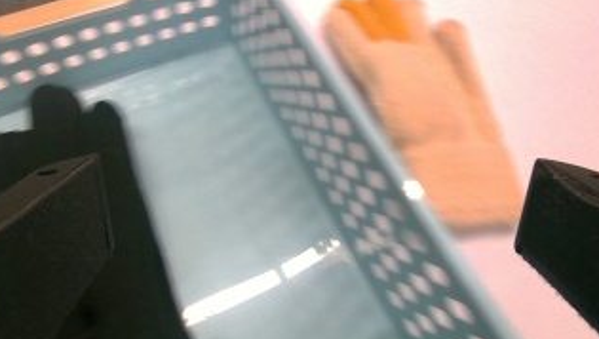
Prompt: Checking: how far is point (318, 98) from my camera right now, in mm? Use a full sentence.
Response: The camera sees point (318, 98) at a depth of 203 millimetres.

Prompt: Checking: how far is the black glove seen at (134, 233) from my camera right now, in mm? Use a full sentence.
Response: The camera sees the black glove seen at (134, 233) at a depth of 202 millimetres.

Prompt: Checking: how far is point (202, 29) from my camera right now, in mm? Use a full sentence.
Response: The camera sees point (202, 29) at a depth of 280 millimetres.

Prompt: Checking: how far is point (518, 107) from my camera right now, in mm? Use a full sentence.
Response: The camera sees point (518, 107) at a depth of 297 millimetres.

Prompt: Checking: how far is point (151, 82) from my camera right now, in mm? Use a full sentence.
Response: The camera sees point (151, 82) at a depth of 272 millimetres.

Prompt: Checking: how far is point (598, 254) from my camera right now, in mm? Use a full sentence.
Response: The camera sees point (598, 254) at a depth of 66 millimetres.

